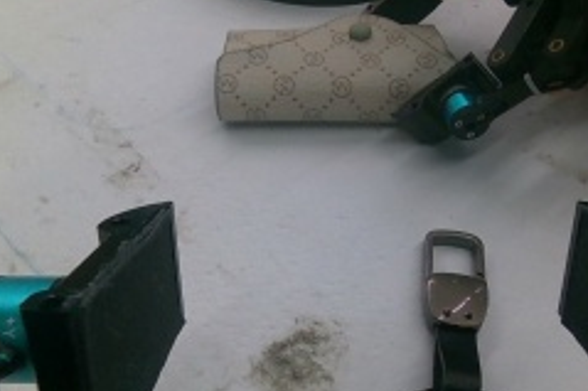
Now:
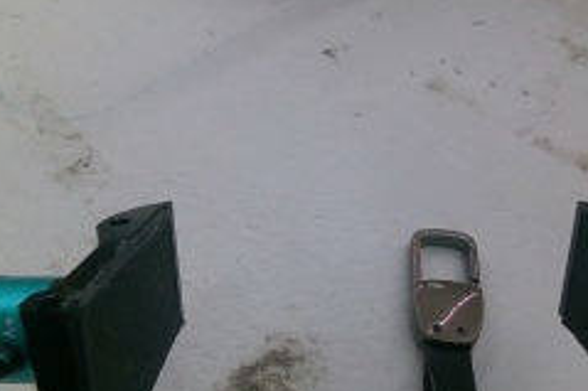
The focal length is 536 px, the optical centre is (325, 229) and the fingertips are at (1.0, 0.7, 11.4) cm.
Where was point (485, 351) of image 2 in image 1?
[489, 335]
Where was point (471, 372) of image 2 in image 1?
[475, 351]
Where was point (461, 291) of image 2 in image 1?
[468, 283]
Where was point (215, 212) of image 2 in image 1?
[251, 213]
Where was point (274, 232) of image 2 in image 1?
[302, 230]
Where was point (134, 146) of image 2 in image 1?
[178, 154]
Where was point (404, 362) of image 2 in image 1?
[417, 343]
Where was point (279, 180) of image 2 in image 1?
[307, 186]
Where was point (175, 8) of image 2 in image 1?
[214, 34]
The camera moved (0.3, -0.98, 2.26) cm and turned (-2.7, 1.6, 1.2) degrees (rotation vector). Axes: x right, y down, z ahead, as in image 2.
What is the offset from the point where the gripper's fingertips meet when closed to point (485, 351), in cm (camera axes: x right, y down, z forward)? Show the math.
In image 1: (489, 335)
Lens distortion: small
With the camera's turn undone = (489, 335) rotated by (2.7, -1.6, -1.2) degrees = (473, 305)
Parallax in y = 305 - 351 = -46 px
Pixels from centre = 305 - 229 = 76 px
Depth = (focal length × move down - pixels from centre × move ahead) / parallax = (536 × (-0.98) - 76 × 2.26) / (-46) = (-525.28 - 171.76) / (-46) = -697.04 / (-46) = 15.2 cm
Right of the camera = (x - centre x) × depth / focal length = (485 - 325) × 15.2 / 536 = 4.5 cm
Down from the camera = (y - centre y) × depth / focal length = (351 - 229) × 15.2 / 536 = 3.5 cm
Offset = (right, down, depth) - fingertips = (4.5, 3.5, 15.2) - (1.0, 0.7, 11.4) = (3.5, 2.8, 3.8) cm
Would the fingertips close on that exact spot? no
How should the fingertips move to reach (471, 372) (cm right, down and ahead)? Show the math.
In image 1: (475, 351)
Lens distortion: small
With the camera's turn undone = (475, 351) rotated by (2.7, -1.6, -1.2) degrees = (460, 321)
Parallax in y = 321 - 372 = -51 px
Pixels from centre = 321 - 229 = 92 px
Depth = (focal length × move down - pixels from centre × move ahead) / parallax = (536 × (-0.98) - 92 × 2.26) / (-51) = (-525.28 - 207.92) / (-51) = -733.2 / (-51) = 14.4 cm
Right of the camera = (x - centre x) × depth / focal length = (471 - 325) × 14.4 / 536 = 3.9 cm
Down from the camera = (y - centre y) × depth / focal length = (372 - 229) × 14.4 / 536 = 3.8 cm
Offset = (right, down, depth) - fingertips = (3.9, 3.8, 14.4) - (1.0, 0.7, 11.4) = (2.9, 3.1, 3.0) cm
Would the fingertips close on that exact spot? no
